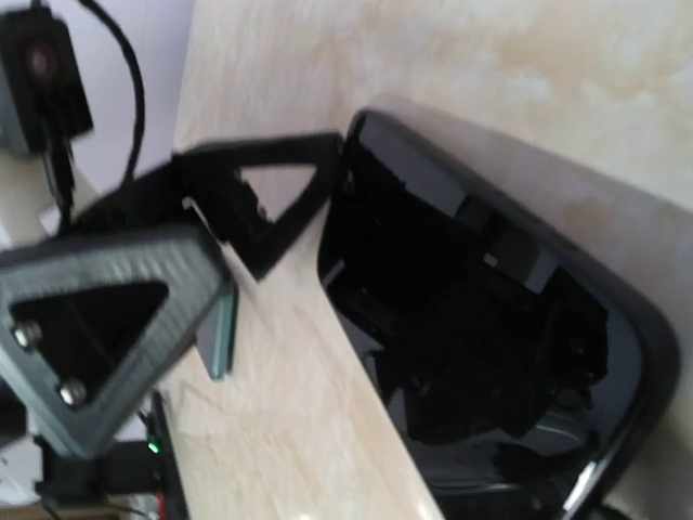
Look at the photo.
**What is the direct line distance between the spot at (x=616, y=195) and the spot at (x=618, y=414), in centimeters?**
4.6 cm

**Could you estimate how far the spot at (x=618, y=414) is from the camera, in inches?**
3.3 in

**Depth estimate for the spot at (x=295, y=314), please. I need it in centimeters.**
25.9 cm

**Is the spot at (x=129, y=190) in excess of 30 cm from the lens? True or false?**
false

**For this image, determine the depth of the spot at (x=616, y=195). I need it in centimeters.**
10.6 cm

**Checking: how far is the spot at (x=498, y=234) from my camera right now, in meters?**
0.117 m

